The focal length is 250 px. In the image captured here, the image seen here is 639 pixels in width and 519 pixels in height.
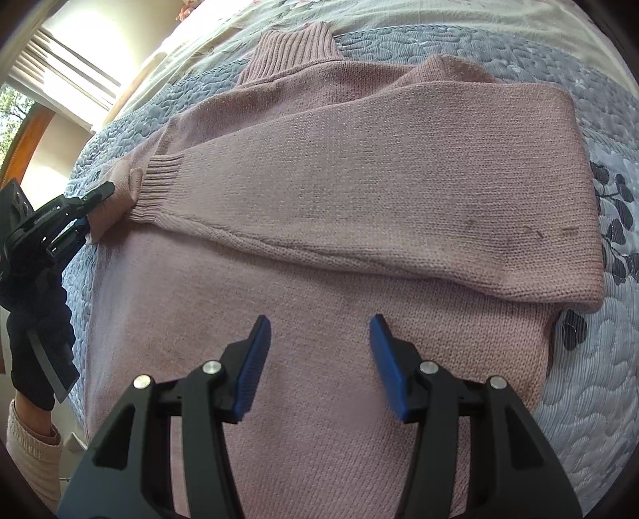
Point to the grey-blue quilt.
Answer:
(599, 399)

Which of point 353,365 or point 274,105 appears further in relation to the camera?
point 274,105

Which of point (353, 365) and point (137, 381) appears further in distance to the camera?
point (353, 365)

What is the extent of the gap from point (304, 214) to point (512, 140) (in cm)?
13.6

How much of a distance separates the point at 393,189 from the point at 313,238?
0.053 m

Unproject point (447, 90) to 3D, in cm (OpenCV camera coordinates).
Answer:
(8.3, -11.2, 11.4)

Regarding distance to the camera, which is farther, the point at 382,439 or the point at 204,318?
the point at 204,318

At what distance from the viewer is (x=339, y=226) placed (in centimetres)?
13.6

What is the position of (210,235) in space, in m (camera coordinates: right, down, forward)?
(-0.084, -0.021, 0.174)

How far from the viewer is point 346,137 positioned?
0.486 feet

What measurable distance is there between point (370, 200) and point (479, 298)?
78 millimetres

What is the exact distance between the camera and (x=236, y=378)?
0.074 m

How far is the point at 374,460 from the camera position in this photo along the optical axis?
0.090 metres

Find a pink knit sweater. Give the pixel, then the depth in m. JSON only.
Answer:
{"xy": [360, 191], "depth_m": 0.135}

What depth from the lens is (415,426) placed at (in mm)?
89

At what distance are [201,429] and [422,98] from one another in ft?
0.638

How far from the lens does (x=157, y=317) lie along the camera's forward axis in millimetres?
174

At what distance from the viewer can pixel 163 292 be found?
0.591 ft

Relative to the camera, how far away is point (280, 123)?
18.5 centimetres
